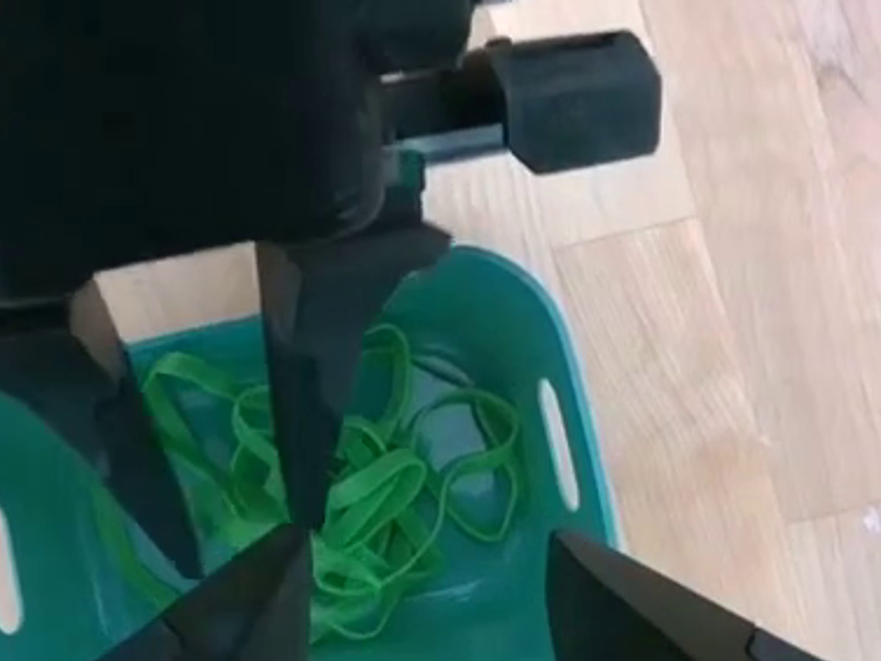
(1) What's the fingertip-to-target distance if the target is the teal basket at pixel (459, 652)?
Solution: 0.098 metres.
